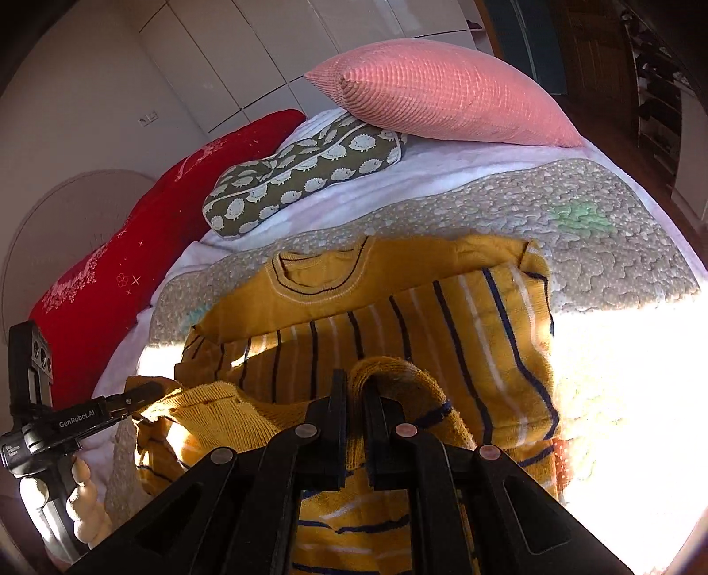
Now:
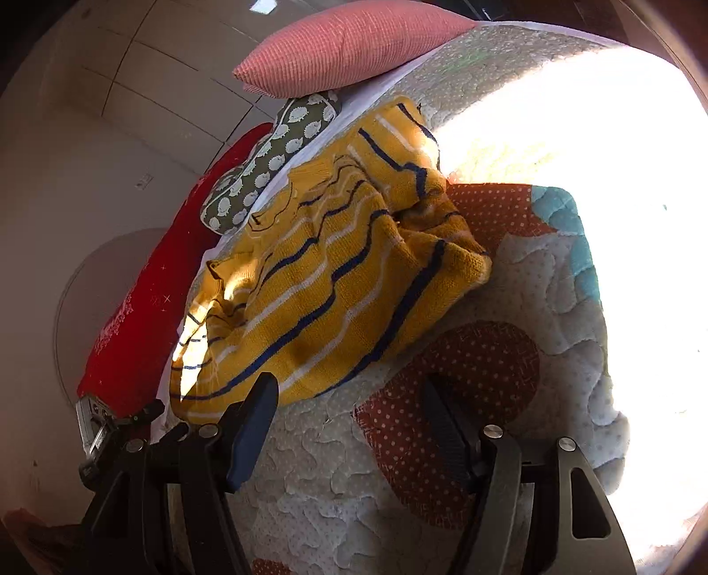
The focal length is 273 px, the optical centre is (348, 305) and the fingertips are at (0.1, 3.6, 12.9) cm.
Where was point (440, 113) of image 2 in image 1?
[562, 295]
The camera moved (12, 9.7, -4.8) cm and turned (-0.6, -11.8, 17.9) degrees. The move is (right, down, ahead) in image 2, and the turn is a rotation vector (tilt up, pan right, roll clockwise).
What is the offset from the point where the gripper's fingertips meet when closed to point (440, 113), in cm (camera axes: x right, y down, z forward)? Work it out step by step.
In image 1: (562, 295)
Lens distortion: too large to triangulate
Depth ≈ 18.1 cm
Right of the camera ≈ 7.8 cm
Down from the camera ≈ -16.4 cm
From the fingertips = (right, down, depth) − fingertips = (7.8, -16.4, 18.1) − (0.1, 3.6, 12.9) = (7.7, -20.0, 5.2) cm
Between the fingers? no
